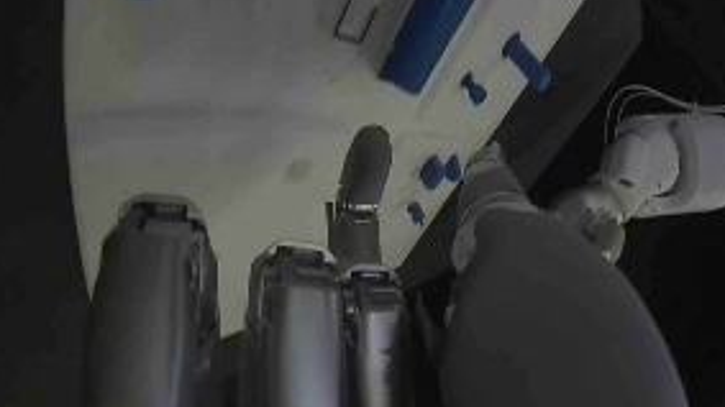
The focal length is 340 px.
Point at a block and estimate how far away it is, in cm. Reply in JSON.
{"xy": [431, 19], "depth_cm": 17.1}
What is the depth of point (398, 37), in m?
0.180
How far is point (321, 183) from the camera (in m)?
0.233
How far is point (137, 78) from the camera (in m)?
0.111
